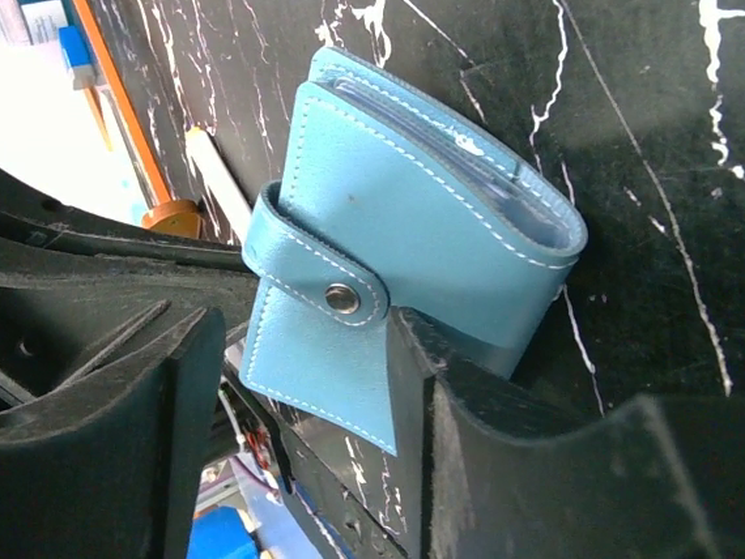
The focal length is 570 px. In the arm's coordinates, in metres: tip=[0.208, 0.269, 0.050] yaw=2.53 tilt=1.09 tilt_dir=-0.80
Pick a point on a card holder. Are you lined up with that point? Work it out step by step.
Card holder: pixel (409, 218)
Going straight down, the gripper lands at: (321, 310)
Gap right in the picture ≈ 0.017 m
Gap up in the picture ≈ 0.037 m
Picture right, in the arm's axes = (cos(yaw), sin(yaw)) = (cos(2.53), sin(2.53)) = (-0.819, 0.574)
Picture up, in the arm's axes = (-sin(yaw), cos(yaw)) = (-0.574, -0.819)
Move = gap right × picture right + gap up × picture up = 0.017 × (-0.819, 0.574) + 0.037 × (-0.574, -0.819) = (-0.035, -0.021) m
New position = tip + move = (0.208, 0.269) + (-0.035, -0.021) = (0.173, 0.248) m
Distance to move = √((-0.035)² + (-0.021)²) = 0.041 m
Lined up (within 0.02 m)? 0.041 ≥ 0.02, so no
